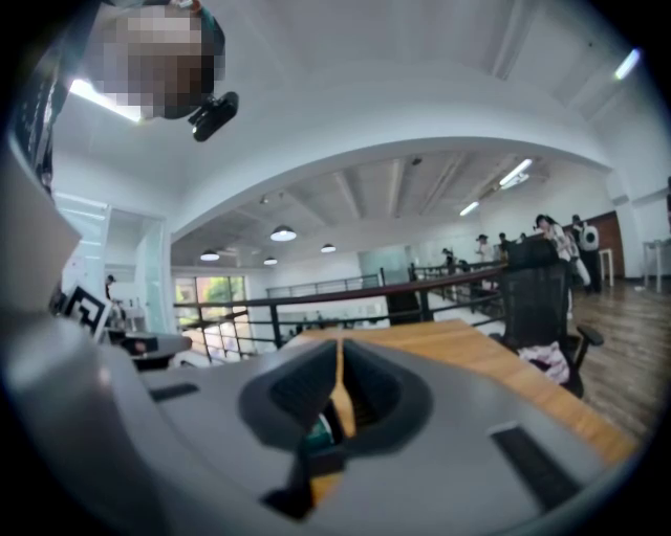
1. Say the depth of the surface at (447, 188). Give it in m. Reply in plain English.
About 4.19 meters from the camera.
2. Which one is deeper in the image, the surface at (474, 285) or the surface at (330, 240)? Reply in plain English.
The more distant is the surface at (330, 240).
3. What's the depth of the surface at (202, 286) in this frame (m)? Reply in plain English.
Its depth is about 5.14 meters.
4. Find the distance between the surface at (474, 285) and the surface at (389, 255). Give it in m. Reply in plain English.
Around 3.76 meters.
5. Report the depth value at the surface at (301, 315). Give it in m. Reply in plain English.
Roughly 6.27 meters.
